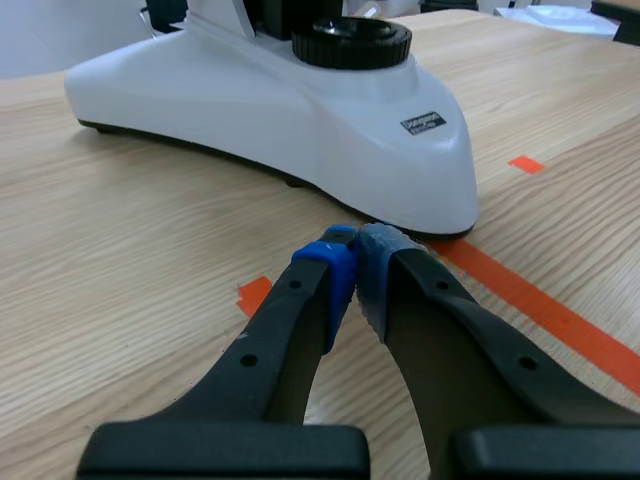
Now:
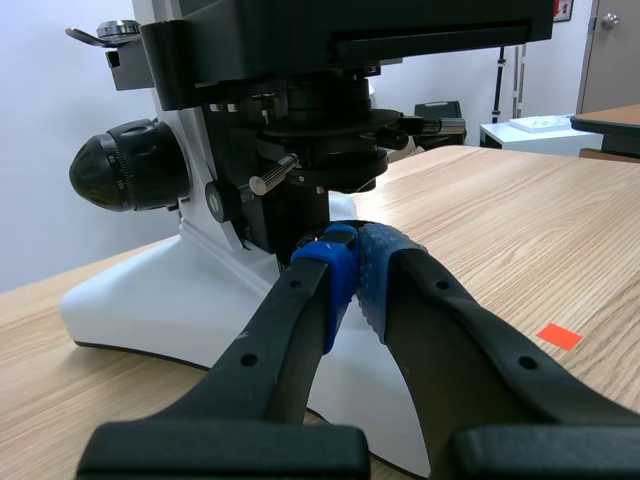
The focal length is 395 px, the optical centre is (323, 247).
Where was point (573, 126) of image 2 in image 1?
[592, 11]
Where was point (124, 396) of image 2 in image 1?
[132, 168]
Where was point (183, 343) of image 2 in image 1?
[190, 121]
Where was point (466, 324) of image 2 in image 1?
on the gripper
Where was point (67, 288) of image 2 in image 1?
[59, 86]
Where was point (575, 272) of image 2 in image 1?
[554, 124]
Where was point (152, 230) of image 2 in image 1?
hidden
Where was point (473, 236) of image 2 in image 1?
[468, 87]
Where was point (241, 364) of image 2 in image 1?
on the gripper
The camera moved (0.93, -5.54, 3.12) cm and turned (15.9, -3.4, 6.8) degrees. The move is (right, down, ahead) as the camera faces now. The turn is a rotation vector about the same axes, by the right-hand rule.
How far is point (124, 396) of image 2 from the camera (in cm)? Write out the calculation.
Match in image 1: (132, 168)
Lens distortion: small
Corrected for the turn = (132, 168) rotated by (-15.9, 3.4, -6.8) degrees = (160, 300)
Shift in y = 300 - 396 = -96 px
Pixels from centre = 300 - 247 = 53 px
Depth = (focal length × move down - pixels from centre × move ahead) / shift = (395 × (-5.54) - 53 × 3.12) / (-96) = (-2188.3 - 165.36) / (-96) = -2353.66 / (-96) = 24.5 cm
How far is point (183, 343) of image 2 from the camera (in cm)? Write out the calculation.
Match in image 1: (190, 121)
Lens distortion: small
Corrected for the turn = (190, 121) rotated by (-15.9, 3.4, -6.8) degrees = (214, 250)
Shift in y = 250 - 343 = -93 px
Pixels from centre = 250 - 247 = 3 px
Depth = (focal length × move down - pixels from centre × move ahead) / shift = (395 × (-5.54) - 3 × 3.12) / (-93) = (-2188.3 - 9.36) / (-93) = -2197.66 / (-93) = 23.6 cm
